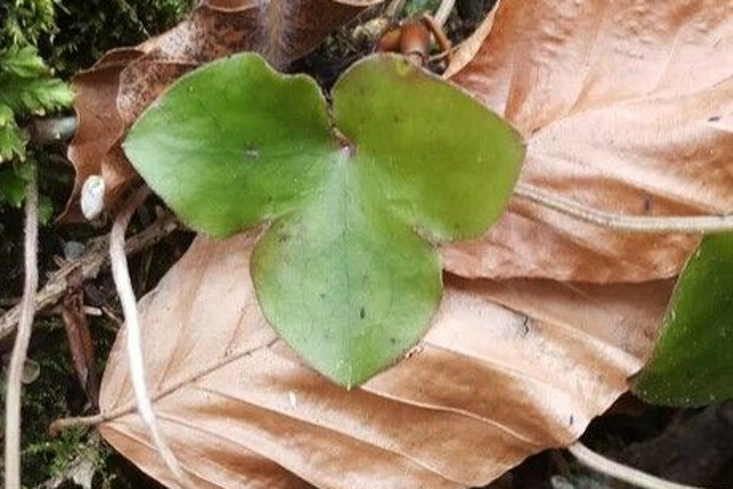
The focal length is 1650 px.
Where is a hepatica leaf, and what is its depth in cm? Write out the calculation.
Location: (332, 191)
Endpoints: (144, 115), (472, 236)
Size in the image = √((472 - 144)² + (236 - 115)²) = 350 px
Physical size ≈ 4.3 cm
Depth = focal length × physical size / size in the image = 1650 × 4.3 / 350 = 20.3 cm
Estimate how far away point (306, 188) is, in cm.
20.7
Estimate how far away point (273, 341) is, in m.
0.207
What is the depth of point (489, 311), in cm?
20.9
